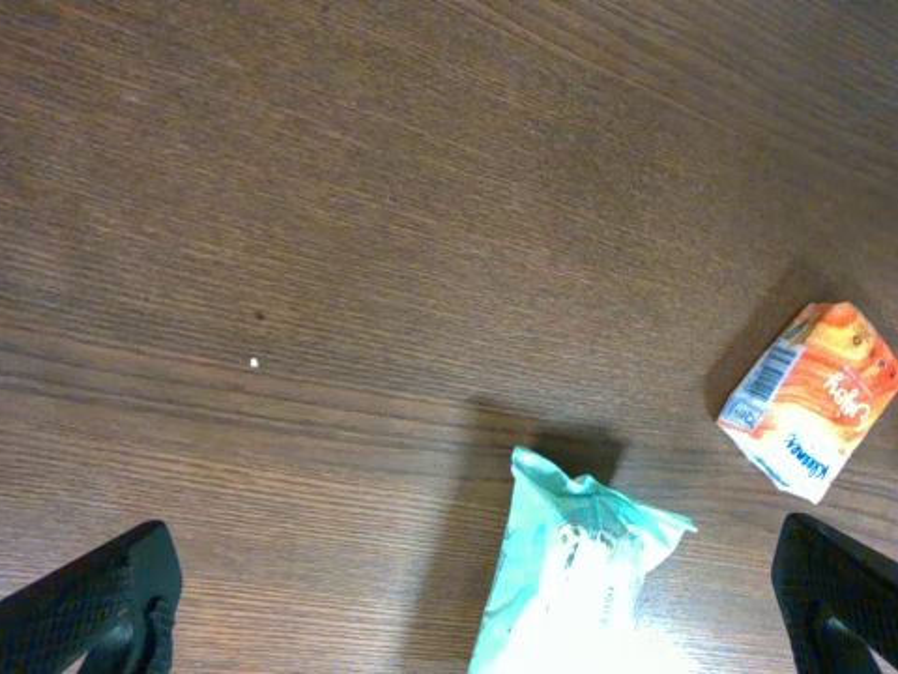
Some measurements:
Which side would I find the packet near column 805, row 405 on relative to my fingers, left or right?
right

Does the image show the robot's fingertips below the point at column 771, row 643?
no

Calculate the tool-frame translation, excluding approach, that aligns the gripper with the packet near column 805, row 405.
right by 13.8 centimeters; down by 6.6 centimeters

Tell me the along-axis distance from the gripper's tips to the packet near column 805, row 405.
14.8 centimeters

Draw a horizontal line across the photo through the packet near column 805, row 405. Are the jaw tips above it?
no

